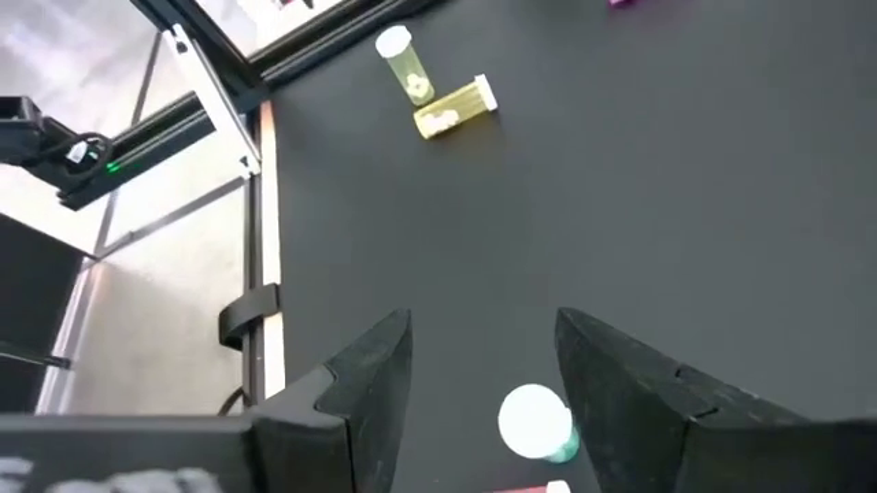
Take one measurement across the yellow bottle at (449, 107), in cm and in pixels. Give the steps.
Physical size ≈ 6.4 cm
Endpoints: (415, 123), (491, 90)
Size in the image = √((491 − 415)² + (123 − 90)²) = 83 px
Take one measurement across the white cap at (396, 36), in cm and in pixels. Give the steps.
Physical size ≈ 2.9 cm
Endpoints: (380, 54), (406, 27)
Size in the image = √((406 − 380)² + (54 − 27)²) = 37 px
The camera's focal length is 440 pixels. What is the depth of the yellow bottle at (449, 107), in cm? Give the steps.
Depth = focal length × physical size / size in the image = 440 × 6.4 / 83 = 33.9 cm
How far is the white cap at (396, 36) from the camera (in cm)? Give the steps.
Depth = focal length × physical size / size in the image = 440 × 2.9 / 37 = 34.5 cm
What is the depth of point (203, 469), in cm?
3.5
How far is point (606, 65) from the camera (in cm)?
32.7
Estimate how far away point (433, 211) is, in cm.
32.3
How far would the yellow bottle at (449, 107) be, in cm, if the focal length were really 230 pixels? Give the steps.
Depth = focal length × physical size / size in the image = 230 × 6.4 / 83 = 17.7 cm
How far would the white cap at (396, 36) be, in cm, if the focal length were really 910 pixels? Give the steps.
Depth = focal length × physical size / size in the image = 910 × 2.9 / 37 = 71.3 cm
